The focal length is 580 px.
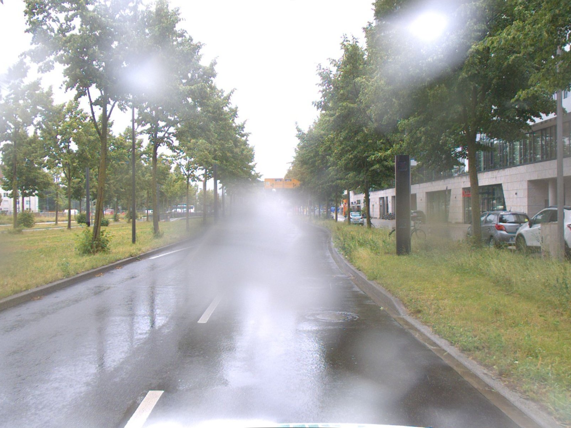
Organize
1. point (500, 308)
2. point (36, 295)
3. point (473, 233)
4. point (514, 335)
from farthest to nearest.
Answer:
1. point (473, 233)
2. point (36, 295)
3. point (500, 308)
4. point (514, 335)

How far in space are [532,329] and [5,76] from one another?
3879 centimetres

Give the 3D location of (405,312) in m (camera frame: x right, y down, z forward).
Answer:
(1.81, 1.41, 8.71)

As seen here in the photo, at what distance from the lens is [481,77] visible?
1633 centimetres

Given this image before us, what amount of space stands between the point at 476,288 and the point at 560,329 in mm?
2756

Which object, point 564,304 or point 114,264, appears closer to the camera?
point 564,304

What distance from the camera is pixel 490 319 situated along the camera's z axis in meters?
7.58

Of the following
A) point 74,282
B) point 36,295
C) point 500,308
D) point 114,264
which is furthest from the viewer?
point 114,264

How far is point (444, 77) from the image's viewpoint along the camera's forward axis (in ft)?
54.8

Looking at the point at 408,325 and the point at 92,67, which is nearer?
the point at 408,325

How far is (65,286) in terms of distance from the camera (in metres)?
11.2

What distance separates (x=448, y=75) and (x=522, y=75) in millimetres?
2003

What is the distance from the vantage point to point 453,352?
20.5 ft

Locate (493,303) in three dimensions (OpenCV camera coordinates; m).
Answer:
(2.97, 1.22, 8.21)

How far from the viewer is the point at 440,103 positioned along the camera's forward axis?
16.4 metres

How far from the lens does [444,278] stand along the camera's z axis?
11.1m

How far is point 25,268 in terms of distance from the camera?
13.4 metres

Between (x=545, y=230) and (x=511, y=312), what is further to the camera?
(x=545, y=230)

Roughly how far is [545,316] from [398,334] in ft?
6.11

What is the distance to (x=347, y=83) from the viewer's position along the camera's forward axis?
87.2 ft

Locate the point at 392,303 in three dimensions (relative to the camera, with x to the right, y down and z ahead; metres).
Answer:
(1.78, 1.42, 9.61)

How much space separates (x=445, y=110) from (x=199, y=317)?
10546 millimetres

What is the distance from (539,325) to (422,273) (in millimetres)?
4817
